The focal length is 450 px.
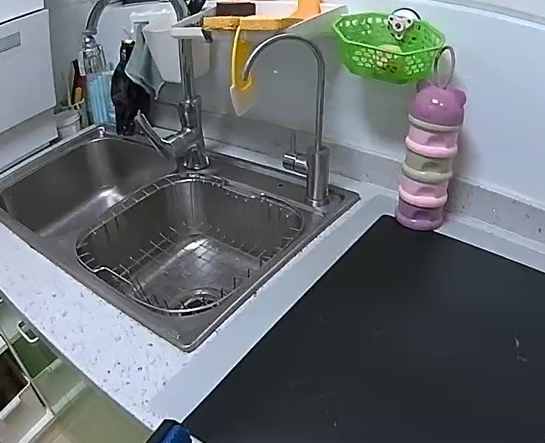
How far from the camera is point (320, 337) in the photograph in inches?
19.08

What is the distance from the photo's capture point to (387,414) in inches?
15.46

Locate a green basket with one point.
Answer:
[388,42]

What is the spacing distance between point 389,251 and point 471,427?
289 mm

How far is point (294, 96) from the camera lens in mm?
807

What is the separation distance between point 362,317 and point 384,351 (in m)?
0.06

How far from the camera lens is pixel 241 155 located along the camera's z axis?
2.974 ft

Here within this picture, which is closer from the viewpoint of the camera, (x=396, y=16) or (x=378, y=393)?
(x=378, y=393)

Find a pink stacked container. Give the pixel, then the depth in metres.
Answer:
(430, 156), 0.590 metres

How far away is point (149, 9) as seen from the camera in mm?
926

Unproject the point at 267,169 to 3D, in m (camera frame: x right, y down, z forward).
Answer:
(-0.011, -0.098, 0.842)

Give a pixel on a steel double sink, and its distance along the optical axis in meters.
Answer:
[172, 233], 0.861 meters

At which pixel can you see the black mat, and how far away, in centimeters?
(472, 394), 40.0 centimeters

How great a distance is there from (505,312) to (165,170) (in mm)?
725

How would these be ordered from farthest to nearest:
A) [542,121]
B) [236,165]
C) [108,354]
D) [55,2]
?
1. [55,2]
2. [236,165]
3. [542,121]
4. [108,354]

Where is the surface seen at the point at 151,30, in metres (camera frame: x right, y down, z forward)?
(-0.243, -0.365, 0.791)

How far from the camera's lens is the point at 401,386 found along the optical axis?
0.42m

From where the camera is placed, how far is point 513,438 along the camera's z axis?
13.71 inches

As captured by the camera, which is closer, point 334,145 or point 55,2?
point 334,145

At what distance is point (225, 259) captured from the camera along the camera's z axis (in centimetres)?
84.0

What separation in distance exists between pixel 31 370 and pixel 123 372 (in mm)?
935
